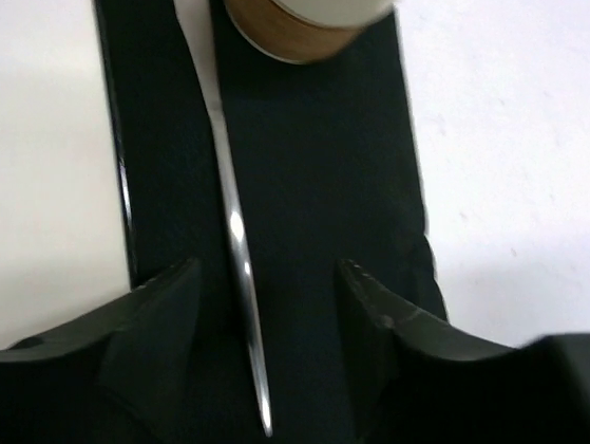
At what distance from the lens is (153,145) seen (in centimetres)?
16.2

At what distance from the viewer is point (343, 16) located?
14.7cm

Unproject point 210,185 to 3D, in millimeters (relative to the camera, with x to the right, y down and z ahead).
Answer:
(-35, -15, 171)

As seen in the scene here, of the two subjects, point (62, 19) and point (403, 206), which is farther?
point (403, 206)

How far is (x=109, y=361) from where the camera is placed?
0.073 m

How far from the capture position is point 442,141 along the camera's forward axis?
236 millimetres

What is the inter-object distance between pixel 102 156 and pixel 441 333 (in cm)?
14.0

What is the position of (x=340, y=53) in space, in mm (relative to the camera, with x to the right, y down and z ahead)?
(22, -82, 202)

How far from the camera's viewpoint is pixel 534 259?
26.1 centimetres

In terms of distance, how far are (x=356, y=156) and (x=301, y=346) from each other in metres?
0.093

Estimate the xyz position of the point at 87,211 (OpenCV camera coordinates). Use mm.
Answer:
(-80, -4, 157)

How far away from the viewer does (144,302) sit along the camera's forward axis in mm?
98

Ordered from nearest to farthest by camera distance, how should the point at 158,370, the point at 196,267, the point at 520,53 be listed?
1. the point at 158,370
2. the point at 196,267
3. the point at 520,53

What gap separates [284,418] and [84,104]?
0.498ft

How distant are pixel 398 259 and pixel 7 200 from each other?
0.170m

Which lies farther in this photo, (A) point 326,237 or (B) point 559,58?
(B) point 559,58

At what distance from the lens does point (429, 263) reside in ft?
0.718

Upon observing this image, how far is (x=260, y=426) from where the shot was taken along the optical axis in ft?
0.560

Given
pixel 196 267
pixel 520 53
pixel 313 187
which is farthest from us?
pixel 520 53

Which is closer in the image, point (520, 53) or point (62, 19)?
point (62, 19)

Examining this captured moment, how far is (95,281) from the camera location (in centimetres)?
15.6

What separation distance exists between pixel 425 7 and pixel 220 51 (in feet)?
0.446

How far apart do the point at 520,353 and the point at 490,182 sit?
23.2 cm
